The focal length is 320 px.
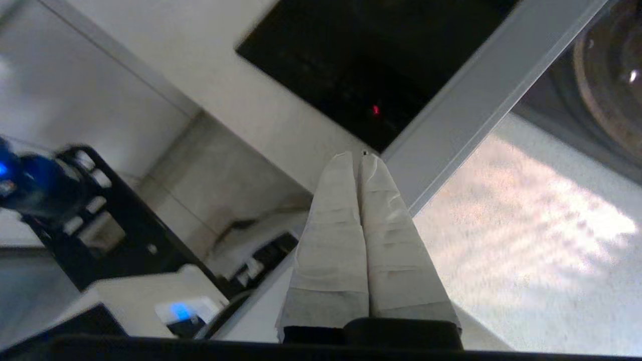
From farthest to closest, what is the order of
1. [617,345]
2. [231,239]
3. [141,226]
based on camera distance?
[231,239], [141,226], [617,345]

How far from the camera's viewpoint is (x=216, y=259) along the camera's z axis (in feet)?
3.362

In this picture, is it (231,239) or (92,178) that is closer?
(92,178)

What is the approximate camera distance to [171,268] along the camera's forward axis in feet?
1.553

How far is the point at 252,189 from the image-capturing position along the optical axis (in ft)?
3.938

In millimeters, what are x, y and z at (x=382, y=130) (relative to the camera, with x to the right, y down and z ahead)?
(82, -70, 443)

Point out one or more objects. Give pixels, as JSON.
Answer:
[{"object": "glass turntable", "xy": [611, 74]}]

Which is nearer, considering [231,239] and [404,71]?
[404,71]

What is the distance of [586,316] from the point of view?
1.257ft

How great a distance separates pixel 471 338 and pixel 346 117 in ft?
1.066

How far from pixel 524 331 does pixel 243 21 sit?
0.575 meters

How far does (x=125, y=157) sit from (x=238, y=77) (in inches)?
29.40

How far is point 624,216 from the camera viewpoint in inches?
15.58

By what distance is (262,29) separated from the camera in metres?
0.495

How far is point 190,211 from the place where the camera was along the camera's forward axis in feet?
4.028

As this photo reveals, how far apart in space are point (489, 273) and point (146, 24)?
62.9 cm

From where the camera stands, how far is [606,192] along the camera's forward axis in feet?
1.318

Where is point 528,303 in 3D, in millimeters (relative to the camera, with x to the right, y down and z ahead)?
(252, 149, 391)
